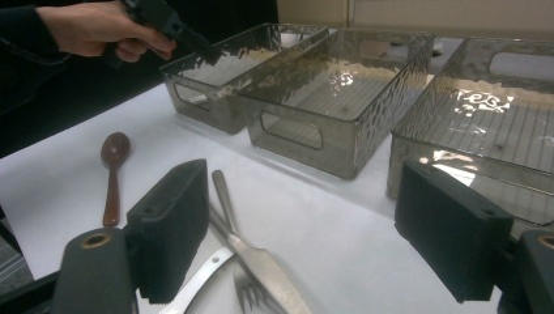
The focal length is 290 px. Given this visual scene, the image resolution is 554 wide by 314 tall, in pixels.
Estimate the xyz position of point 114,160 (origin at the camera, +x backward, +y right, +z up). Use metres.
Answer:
(-0.385, -0.221, -0.004)

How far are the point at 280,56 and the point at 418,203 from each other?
1.267 ft

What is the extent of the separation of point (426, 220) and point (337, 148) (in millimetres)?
204

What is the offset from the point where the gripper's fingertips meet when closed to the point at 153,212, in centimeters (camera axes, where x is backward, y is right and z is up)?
(4.6, -3.8, -0.6)

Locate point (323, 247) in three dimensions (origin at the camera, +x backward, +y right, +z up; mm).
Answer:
(-248, 41, -79)

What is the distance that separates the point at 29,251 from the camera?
0.295 m

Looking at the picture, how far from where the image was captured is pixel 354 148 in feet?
0.908

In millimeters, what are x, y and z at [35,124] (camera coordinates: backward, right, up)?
(-559, -477, 64)

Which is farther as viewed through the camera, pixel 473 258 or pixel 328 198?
pixel 328 198

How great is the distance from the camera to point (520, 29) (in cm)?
72.7

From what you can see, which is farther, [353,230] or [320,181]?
[320,181]

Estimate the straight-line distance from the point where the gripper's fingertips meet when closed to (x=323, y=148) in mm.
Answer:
190

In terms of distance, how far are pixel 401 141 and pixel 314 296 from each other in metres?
0.142

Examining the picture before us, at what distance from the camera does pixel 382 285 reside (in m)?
0.216

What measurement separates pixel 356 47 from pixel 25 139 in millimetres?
648

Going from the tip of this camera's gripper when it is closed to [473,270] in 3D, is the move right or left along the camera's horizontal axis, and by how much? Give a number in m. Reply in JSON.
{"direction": "right", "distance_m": 0.039}

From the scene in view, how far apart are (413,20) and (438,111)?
2.108ft

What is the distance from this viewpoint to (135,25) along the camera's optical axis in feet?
1.147

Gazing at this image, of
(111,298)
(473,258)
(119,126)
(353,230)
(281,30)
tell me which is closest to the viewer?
(111,298)

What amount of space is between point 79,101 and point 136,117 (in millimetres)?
208

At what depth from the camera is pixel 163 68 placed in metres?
0.443

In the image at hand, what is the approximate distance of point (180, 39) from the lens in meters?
0.368

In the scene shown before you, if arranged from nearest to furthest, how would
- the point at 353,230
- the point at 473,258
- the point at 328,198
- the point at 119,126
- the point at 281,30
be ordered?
the point at 473,258
the point at 353,230
the point at 328,198
the point at 119,126
the point at 281,30

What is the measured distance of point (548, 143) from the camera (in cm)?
30.8

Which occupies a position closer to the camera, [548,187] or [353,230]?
[548,187]

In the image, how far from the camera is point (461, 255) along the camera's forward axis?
2.77 inches

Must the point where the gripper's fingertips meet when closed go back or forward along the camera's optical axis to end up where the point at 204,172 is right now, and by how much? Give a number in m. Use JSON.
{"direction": "back", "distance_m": 0.020}
